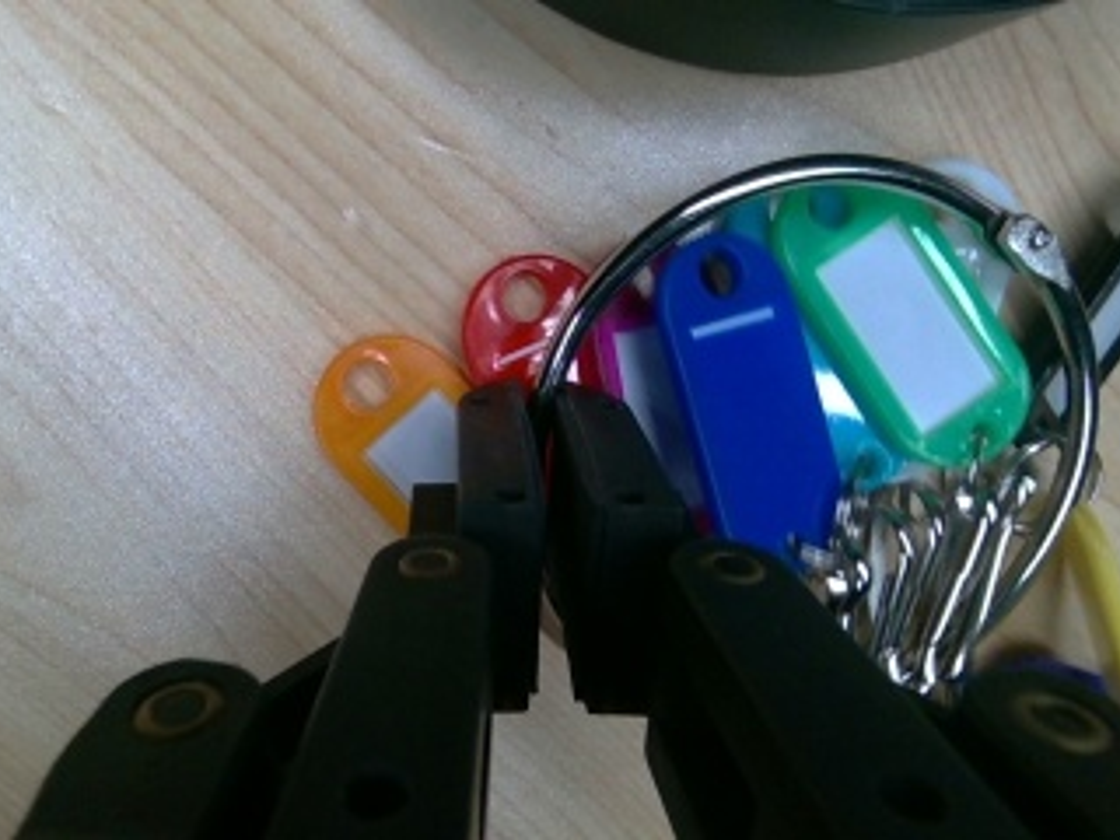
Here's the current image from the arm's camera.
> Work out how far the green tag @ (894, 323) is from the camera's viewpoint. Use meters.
0.117m
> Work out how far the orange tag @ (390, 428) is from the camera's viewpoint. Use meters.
0.111m
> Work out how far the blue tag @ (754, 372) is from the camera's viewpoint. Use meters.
0.108m
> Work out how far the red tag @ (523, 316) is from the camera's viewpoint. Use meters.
0.111m
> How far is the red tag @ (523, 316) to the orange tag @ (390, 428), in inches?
1.0in
